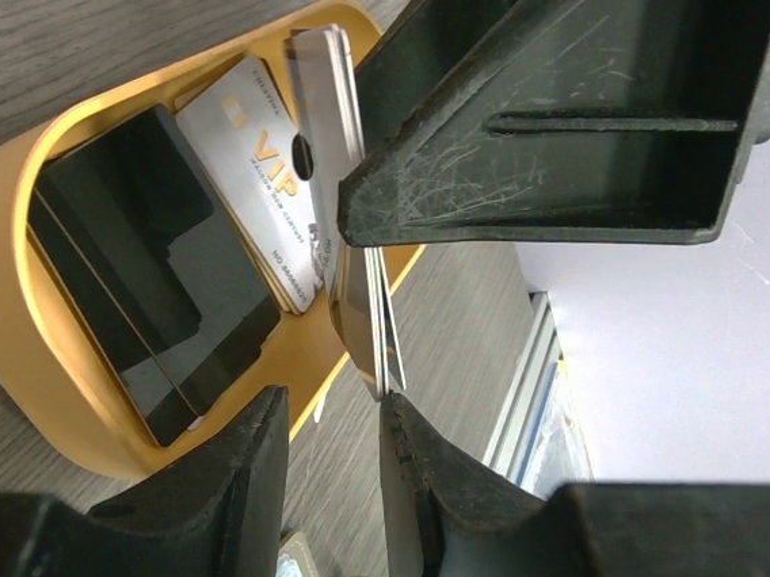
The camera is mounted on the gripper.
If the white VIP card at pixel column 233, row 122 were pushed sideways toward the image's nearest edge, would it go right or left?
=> left
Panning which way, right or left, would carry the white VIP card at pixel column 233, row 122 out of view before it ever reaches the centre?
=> right
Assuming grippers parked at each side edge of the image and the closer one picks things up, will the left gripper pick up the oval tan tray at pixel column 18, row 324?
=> yes
